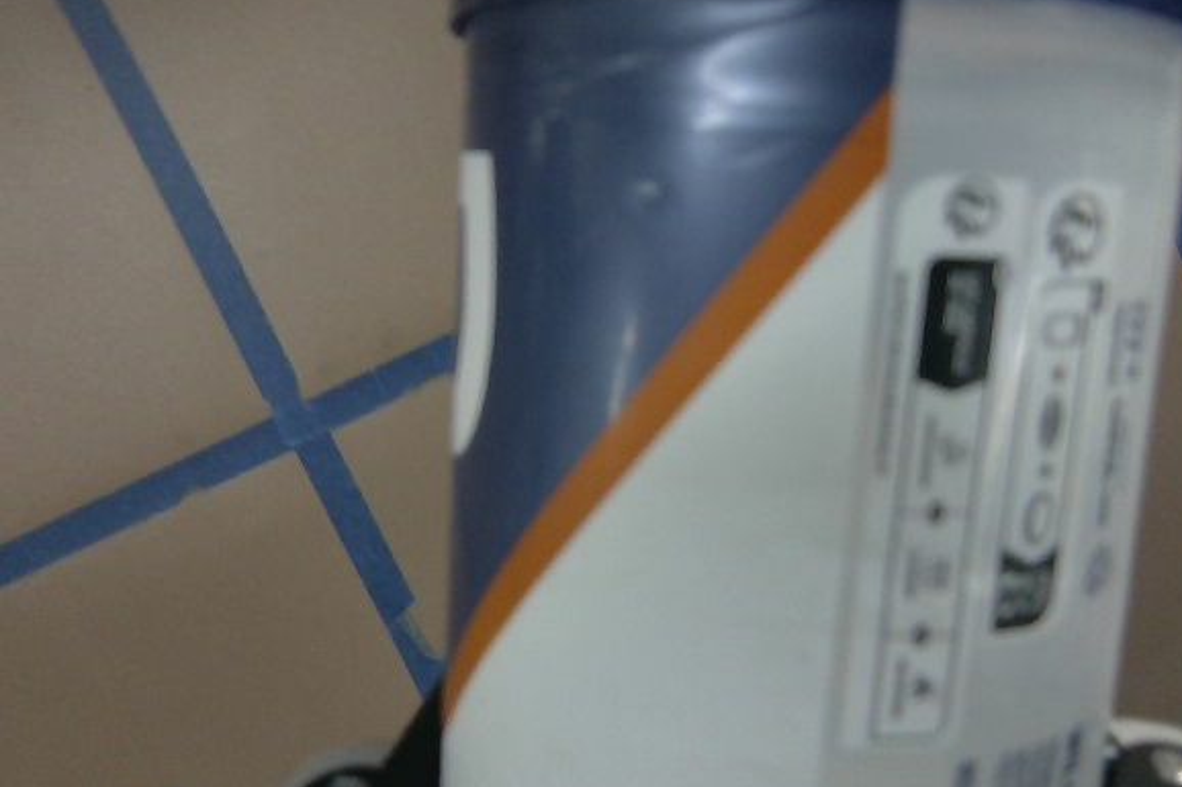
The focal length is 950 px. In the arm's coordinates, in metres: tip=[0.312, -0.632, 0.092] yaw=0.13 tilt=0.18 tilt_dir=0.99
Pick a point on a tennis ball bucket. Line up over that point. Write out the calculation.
Tennis ball bucket: pixel (821, 178)
Where the gripper would land: (666, 542)
Offset right in the image ≈ -0.007 m (measured parallel to the ground, though from here the point appears right of the landing spot)
Offset up in the image ≈ 0.065 m
Image right, in the arm's axes = (cos(yaw), sin(yaw)) = (cos(0.13), sin(0.13)) = (0.992, 0.130)
Image up, in the arm's axes = (-sin(yaw), cos(yaw)) = (-0.130, 0.992)
Move = offset right × image right + offset up × image up = -0.007 × (0.992, 0.130) + 0.065 × (-0.130, 0.992) = (-0.015, 0.064) m
Goal = tip + move = (0.312, -0.632) + (-0.015, 0.064) = (0.297, -0.568) m
Distance to move = √((-0.015)² + 0.064²) = 0.066 m
Lined up to begin with (within 0.02 m)? 0.066 ≥ 0.02, so no
